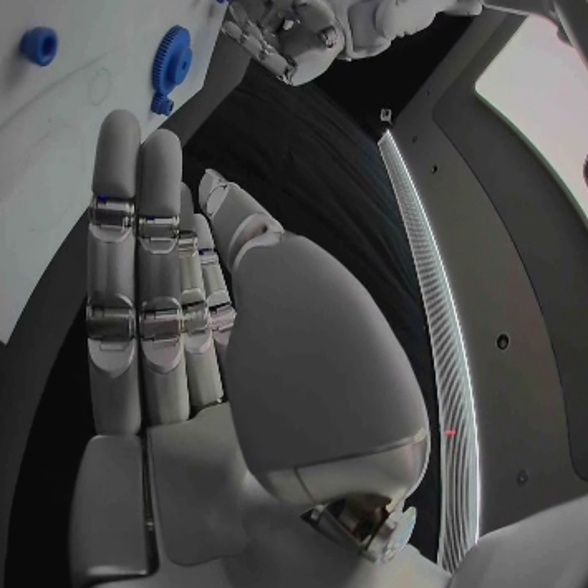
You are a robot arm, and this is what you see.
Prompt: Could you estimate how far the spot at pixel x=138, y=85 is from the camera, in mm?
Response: 127 mm

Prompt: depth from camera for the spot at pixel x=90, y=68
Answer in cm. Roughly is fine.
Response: 7 cm

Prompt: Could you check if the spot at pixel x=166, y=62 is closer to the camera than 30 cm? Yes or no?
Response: Yes

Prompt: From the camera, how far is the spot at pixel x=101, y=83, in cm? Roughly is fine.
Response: 9 cm

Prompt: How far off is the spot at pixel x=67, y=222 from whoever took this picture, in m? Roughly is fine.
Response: 0.12 m

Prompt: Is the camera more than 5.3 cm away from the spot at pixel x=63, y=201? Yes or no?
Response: Yes

